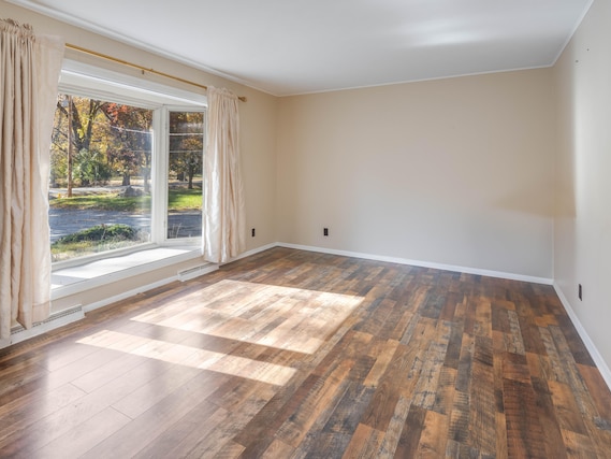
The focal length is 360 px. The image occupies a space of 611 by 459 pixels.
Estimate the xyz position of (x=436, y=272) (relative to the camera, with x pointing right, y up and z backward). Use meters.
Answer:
(1.61, -0.53, -4.52)

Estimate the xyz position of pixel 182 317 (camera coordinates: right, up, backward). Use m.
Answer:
(-1.03, -0.73, -2.96)

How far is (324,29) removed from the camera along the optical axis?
297cm

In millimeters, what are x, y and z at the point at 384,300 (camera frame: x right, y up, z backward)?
(758, -682, -3500)

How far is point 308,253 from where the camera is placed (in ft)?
18.0

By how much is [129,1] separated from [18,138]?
1.20 metres

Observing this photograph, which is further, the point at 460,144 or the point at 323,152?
the point at 323,152

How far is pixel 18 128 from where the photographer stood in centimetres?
232

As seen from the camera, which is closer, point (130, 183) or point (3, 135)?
point (3, 135)

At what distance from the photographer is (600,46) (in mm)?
2369

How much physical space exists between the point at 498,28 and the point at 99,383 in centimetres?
386

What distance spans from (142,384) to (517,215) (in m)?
4.15

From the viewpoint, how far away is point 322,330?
9.19 feet

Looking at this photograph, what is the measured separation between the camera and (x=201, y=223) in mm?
4589

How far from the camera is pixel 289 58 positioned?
12.3 feet

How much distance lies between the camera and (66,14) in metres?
2.61

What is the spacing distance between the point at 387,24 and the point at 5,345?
3.64 meters

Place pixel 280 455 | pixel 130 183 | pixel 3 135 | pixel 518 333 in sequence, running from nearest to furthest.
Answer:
pixel 280 455 < pixel 3 135 < pixel 518 333 < pixel 130 183

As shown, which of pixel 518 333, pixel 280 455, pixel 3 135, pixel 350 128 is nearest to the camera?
pixel 280 455

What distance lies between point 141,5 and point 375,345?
2.93 m

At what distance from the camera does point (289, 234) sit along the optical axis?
227 inches

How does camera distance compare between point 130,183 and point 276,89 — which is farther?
point 276,89

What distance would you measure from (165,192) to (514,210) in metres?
4.11
